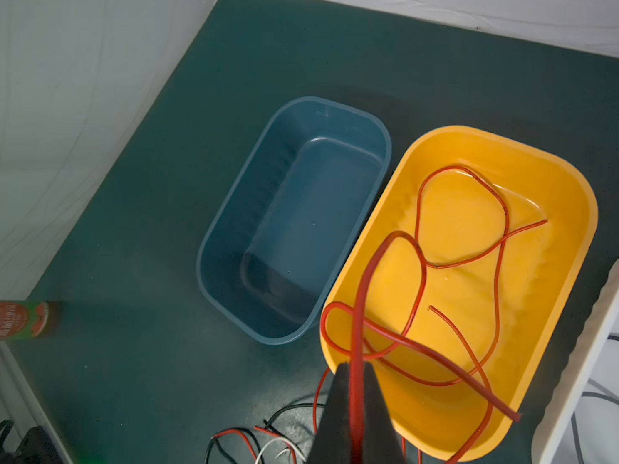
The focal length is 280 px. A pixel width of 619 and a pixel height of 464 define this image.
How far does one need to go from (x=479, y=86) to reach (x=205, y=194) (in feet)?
1.342

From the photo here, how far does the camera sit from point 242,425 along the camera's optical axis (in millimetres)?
344

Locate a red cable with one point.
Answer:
[363, 290]

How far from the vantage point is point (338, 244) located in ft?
1.103

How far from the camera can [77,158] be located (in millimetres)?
565

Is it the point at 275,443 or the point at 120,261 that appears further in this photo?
the point at 120,261

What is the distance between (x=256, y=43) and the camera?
0.500 metres

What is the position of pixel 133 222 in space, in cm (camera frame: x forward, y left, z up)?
(51.5, 28.2, 1.7)

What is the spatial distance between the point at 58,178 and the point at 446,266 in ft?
2.125

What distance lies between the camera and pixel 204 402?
14.69 inches

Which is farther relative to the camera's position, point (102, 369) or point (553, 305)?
point (102, 369)

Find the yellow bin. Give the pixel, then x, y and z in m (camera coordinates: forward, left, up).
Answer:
[581, 185], at (0.187, -0.214, 0.034)

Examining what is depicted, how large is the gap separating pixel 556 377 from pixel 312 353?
23.6 centimetres

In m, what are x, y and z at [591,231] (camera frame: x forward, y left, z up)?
(0.179, -0.211, 0.000)

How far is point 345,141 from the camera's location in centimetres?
35.6

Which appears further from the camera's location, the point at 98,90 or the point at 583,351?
the point at 98,90

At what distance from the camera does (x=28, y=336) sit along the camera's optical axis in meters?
0.506

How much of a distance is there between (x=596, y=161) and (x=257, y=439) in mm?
452

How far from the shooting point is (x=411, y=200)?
0.301m
